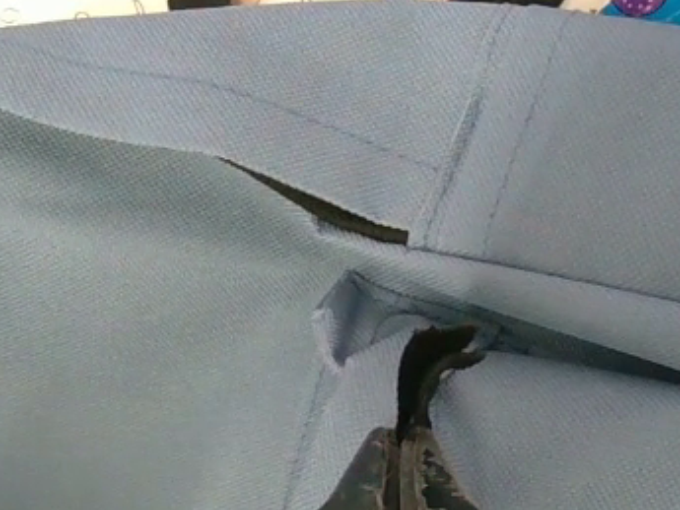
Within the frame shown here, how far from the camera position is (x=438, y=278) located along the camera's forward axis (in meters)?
0.183

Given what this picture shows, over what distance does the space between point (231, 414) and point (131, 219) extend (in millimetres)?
53

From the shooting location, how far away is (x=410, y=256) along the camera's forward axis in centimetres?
18.5

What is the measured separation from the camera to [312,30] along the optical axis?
19.5cm

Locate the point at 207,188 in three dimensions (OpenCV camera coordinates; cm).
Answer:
(-3.0, -1.5, 20.1)

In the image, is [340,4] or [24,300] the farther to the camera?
[24,300]

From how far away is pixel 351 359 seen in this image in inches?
7.66

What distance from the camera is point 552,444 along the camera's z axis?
6.51 inches

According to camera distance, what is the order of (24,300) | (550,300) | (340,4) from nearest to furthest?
1. (550,300)
2. (340,4)
3. (24,300)

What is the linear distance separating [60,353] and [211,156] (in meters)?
0.070

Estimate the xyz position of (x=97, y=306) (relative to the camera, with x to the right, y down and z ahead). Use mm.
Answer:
(-60, 13, 216)

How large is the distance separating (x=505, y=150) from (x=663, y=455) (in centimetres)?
7.2

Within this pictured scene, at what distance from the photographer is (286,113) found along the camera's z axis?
0.193 metres

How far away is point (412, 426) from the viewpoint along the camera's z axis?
0.557ft

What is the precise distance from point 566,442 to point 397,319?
5.1 cm

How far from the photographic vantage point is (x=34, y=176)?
21.3 centimetres

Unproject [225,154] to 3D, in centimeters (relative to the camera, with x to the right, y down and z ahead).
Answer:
(-2.4, -2.1, 19.0)

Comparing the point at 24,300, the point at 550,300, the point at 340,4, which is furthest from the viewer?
the point at 24,300

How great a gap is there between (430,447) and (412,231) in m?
0.066

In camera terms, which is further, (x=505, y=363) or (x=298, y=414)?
(x=298, y=414)

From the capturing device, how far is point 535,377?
0.175 meters

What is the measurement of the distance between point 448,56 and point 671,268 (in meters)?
0.068
